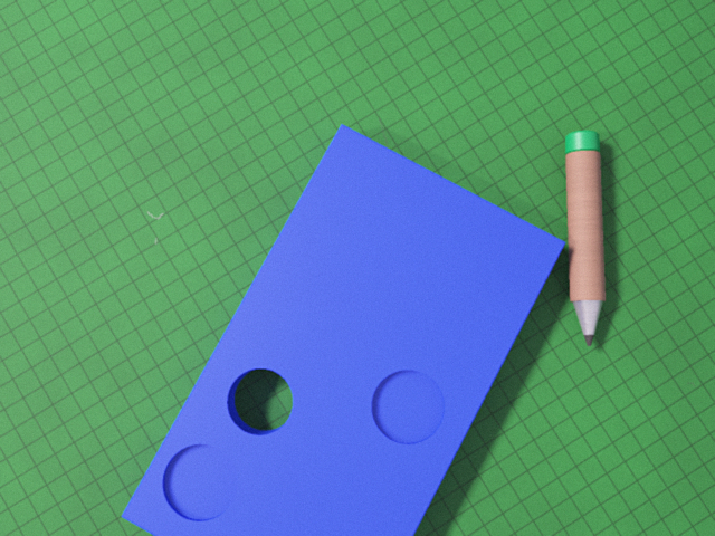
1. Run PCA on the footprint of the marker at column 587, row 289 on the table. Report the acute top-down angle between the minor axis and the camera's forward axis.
About 90°.
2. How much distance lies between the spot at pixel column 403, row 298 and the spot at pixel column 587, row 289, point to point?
About 8 cm.
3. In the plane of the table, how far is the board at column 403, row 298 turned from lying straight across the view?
About 61°.
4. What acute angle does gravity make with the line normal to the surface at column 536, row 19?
About 0°.
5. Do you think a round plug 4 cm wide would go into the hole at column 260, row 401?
No.
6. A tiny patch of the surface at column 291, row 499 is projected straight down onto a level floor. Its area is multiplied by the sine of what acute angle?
About 90°.
